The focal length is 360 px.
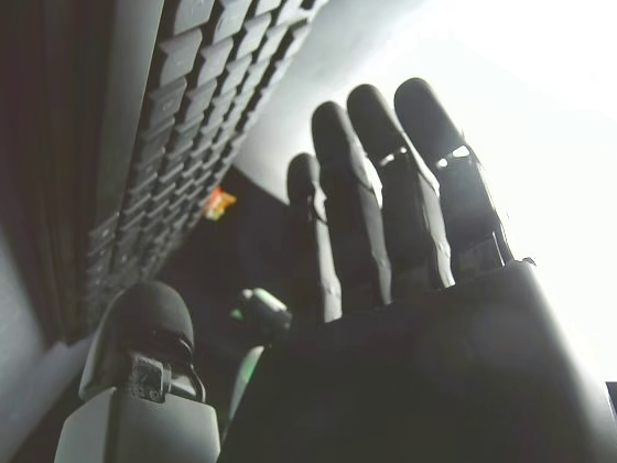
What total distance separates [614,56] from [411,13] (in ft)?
0.60

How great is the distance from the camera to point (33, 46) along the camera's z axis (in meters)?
0.08

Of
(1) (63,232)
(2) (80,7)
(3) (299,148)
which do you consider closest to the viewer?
(2) (80,7)

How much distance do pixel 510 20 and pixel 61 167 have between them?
0.36 metres

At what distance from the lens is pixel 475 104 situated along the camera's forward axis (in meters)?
0.37

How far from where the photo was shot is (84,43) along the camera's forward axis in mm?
85

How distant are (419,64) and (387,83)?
0.04 m

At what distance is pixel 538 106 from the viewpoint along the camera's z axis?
1.155 ft

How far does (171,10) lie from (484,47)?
329 millimetres

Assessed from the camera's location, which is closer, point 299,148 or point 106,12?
point 106,12

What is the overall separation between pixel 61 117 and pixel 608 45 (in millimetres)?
403

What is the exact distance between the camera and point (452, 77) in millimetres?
357

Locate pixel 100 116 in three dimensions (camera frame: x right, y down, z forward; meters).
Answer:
(-0.056, -0.031, 0.104)

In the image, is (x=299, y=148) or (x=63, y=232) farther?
(x=299, y=148)

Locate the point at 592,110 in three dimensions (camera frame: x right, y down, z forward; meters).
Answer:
(0.278, -0.119, 0.337)

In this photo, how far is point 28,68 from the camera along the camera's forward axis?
88mm

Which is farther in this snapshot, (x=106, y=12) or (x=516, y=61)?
(x=516, y=61)

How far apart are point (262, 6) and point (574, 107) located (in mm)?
354

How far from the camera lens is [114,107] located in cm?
10.5

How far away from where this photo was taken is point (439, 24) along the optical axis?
12.86 inches

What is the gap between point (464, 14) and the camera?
0.32 meters

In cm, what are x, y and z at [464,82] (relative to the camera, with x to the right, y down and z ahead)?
(15.5, -14.9, 35.8)

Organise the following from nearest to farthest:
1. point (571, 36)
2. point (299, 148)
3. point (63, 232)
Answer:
point (63, 232)
point (571, 36)
point (299, 148)
